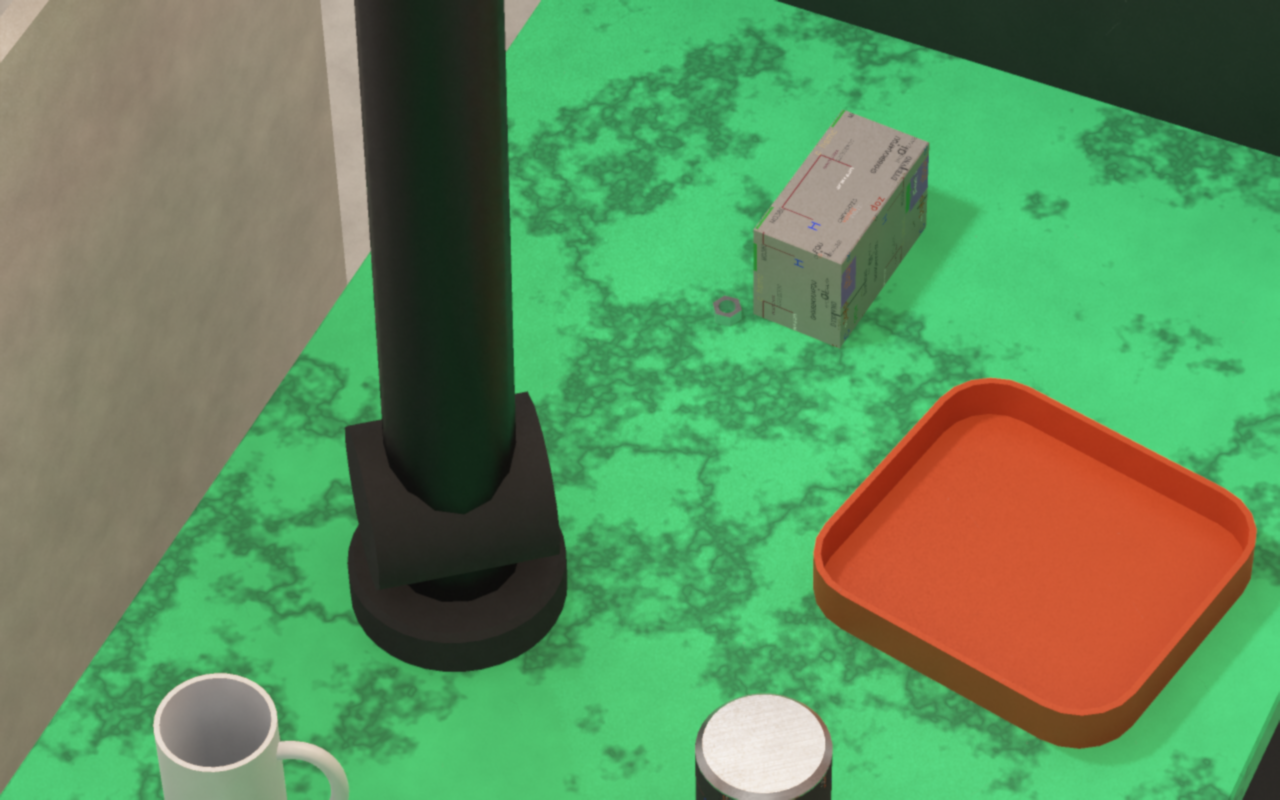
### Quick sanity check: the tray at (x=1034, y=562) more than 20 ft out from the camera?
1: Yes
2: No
2

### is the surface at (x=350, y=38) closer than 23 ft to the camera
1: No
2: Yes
2

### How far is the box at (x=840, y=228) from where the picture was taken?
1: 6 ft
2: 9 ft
2

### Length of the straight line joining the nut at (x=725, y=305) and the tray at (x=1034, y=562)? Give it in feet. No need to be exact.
1 ft

